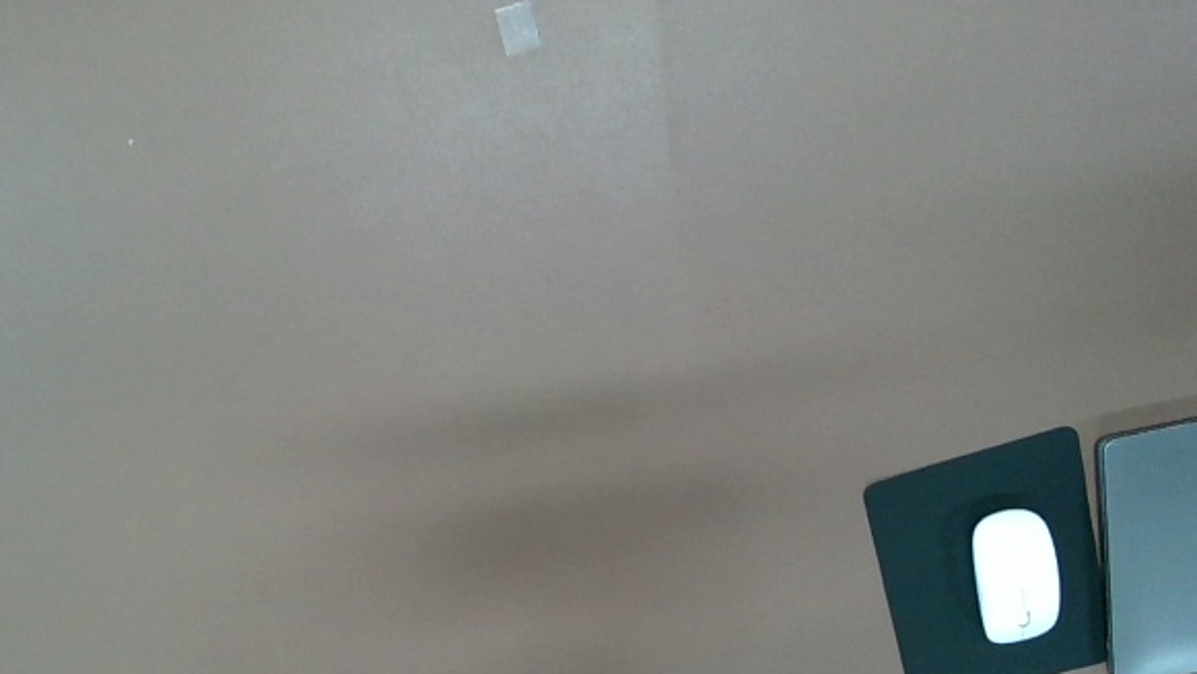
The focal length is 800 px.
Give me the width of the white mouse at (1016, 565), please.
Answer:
Around 0.059 m
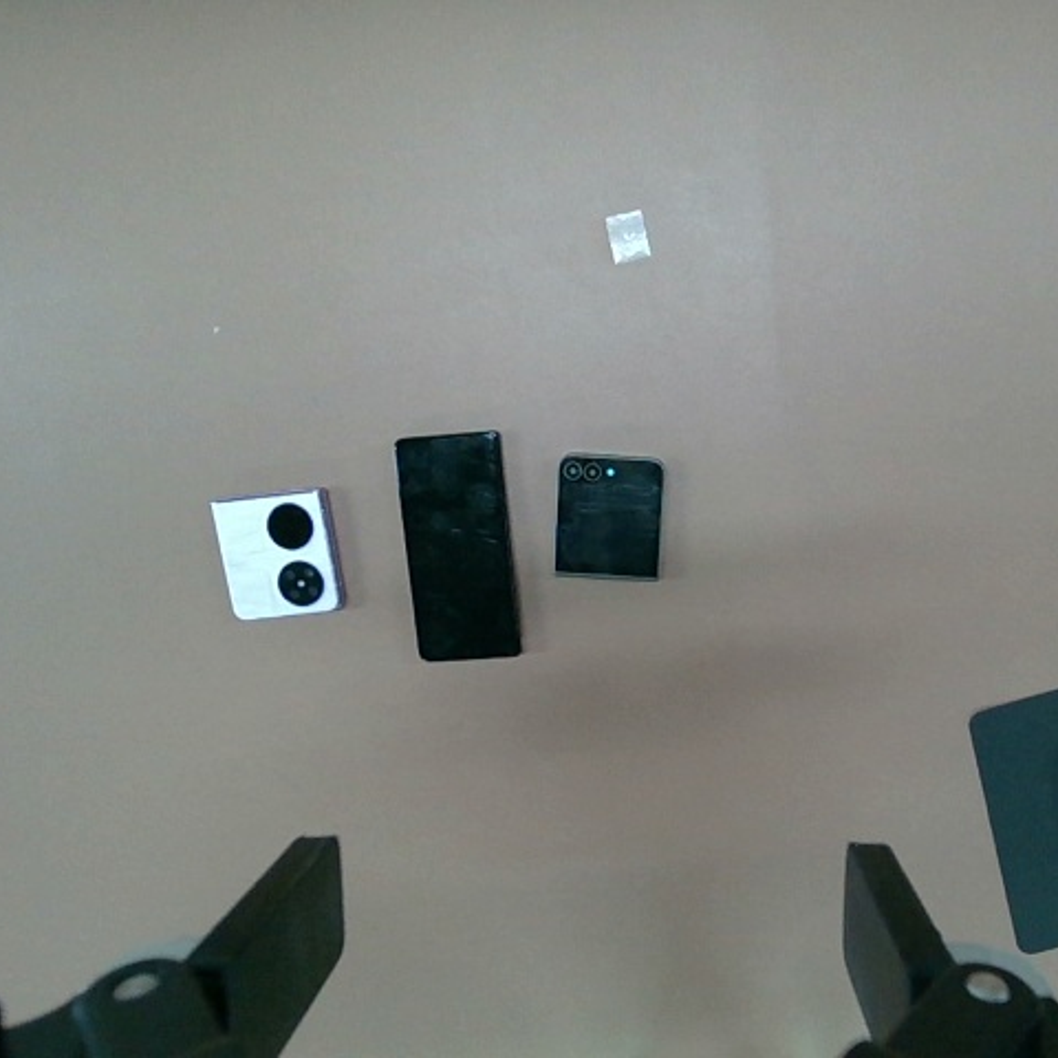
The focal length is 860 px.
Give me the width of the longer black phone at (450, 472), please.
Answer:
Around 0.071 m
